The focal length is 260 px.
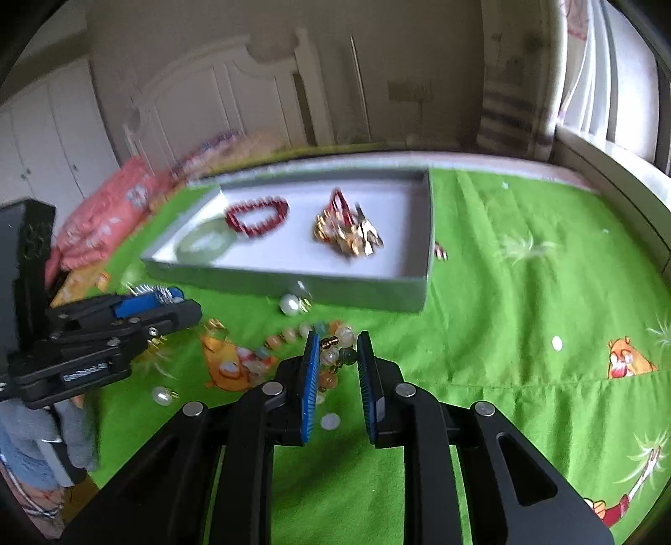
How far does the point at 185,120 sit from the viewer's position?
1066 millimetres

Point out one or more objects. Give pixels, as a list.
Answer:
- multicoloured bead bracelet [331,356]

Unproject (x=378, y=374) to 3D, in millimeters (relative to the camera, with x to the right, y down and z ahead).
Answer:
(14, 34, 84)

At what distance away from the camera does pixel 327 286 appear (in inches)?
6.41

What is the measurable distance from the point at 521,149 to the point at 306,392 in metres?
0.788

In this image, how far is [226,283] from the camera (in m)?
0.196

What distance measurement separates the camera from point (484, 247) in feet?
0.629

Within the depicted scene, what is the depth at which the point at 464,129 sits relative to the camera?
827mm

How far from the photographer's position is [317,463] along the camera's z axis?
0.340ft

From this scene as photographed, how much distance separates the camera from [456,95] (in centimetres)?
73.9

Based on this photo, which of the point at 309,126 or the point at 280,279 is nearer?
the point at 280,279

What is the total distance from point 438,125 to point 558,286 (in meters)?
0.969

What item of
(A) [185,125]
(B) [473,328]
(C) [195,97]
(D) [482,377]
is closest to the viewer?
(D) [482,377]

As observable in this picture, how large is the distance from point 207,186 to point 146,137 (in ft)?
4.899

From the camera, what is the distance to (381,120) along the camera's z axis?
0.911 meters

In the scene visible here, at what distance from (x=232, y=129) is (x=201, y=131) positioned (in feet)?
0.730

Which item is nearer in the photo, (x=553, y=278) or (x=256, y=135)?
(x=553, y=278)

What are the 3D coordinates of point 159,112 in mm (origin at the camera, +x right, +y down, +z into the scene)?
(-1088, -1003, 1041)
